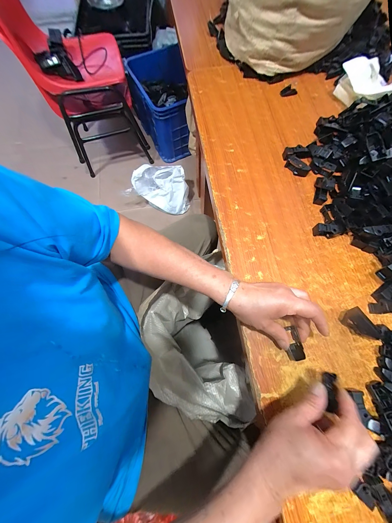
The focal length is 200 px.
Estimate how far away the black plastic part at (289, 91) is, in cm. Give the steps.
Edge pixels: (279, 92), (297, 92)
True span ≈ 4.4 cm
Span in the image = 297 - 279 = 18 px
Distance = focal length × true span / span in the image = 200 × 4.4 / 18 = 48.9 cm
